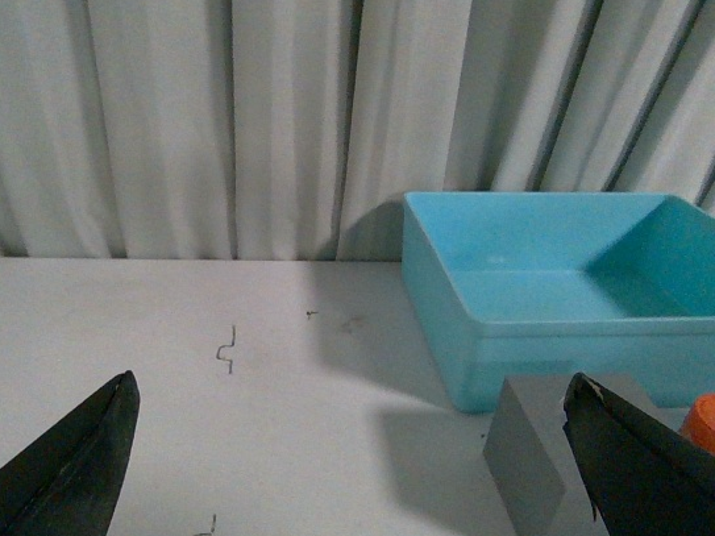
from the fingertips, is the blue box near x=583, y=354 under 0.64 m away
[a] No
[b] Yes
b

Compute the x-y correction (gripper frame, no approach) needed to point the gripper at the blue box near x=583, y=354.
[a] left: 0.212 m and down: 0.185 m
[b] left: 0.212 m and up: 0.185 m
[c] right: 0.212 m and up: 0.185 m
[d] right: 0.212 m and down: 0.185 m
d

